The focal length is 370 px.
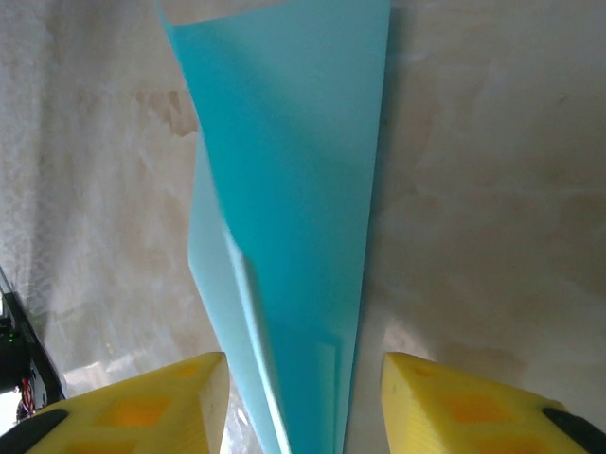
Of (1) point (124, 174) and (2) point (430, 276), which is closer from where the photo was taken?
(2) point (430, 276)

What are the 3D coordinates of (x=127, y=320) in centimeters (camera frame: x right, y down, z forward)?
(-11.1, 5.6, 23.4)

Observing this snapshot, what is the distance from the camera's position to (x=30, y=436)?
5.7 cm

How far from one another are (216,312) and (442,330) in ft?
0.337

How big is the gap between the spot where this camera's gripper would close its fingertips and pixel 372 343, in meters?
0.028

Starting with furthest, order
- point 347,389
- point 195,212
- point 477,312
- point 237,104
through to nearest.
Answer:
point 195,212, point 237,104, point 347,389, point 477,312

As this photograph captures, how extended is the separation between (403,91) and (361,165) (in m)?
0.023

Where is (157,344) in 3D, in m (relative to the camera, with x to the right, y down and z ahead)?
(-0.082, 0.064, 0.208)

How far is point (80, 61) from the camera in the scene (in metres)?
0.259

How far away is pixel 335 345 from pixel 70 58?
0.950 feet

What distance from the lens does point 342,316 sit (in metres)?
0.119

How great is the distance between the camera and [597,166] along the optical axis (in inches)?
2.91

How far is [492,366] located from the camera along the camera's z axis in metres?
0.090

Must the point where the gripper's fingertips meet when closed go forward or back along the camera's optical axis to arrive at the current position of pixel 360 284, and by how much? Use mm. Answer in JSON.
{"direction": "forward", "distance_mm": 21}

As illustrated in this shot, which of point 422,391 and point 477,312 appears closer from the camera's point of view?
point 422,391

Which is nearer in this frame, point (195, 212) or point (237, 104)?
point (237, 104)

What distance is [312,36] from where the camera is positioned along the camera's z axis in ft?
0.384

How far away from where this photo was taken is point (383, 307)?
110 mm

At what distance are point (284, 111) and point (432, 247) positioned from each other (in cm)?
6.7

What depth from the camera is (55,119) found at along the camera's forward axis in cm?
30.7

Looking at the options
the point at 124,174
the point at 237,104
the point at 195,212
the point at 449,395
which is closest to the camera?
the point at 449,395

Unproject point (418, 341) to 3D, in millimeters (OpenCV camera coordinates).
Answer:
(32, 31, 103)

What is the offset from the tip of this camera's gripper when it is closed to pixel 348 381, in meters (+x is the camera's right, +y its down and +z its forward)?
(0.014, 0.013, 0.026)

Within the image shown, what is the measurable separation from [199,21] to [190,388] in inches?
5.99

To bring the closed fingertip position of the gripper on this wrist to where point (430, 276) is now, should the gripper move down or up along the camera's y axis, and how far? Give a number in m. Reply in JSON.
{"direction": "up", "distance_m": 0.023}

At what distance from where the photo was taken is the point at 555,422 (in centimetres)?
6.0

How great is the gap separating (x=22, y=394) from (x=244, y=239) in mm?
432
